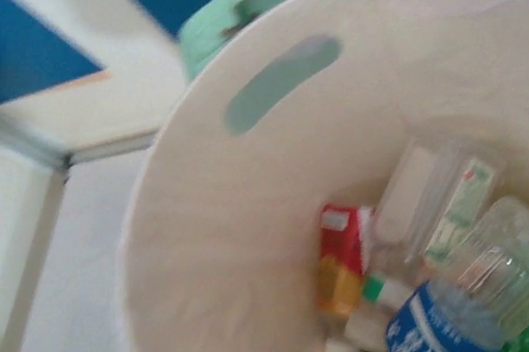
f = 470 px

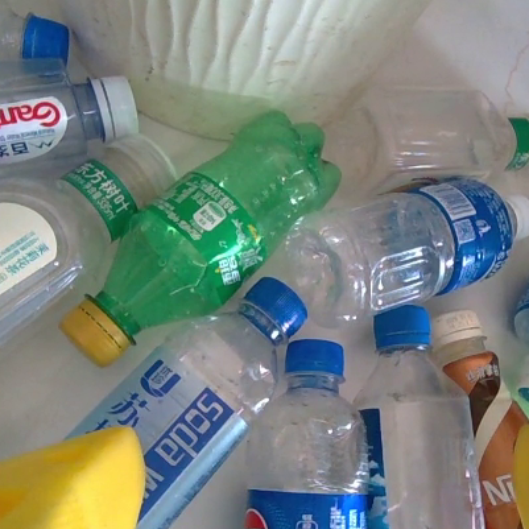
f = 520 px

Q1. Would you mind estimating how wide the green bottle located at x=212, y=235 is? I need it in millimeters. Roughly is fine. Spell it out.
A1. Fifty-four millimetres

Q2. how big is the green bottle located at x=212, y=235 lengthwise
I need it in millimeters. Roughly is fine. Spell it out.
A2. One hundred fifty-seven millimetres

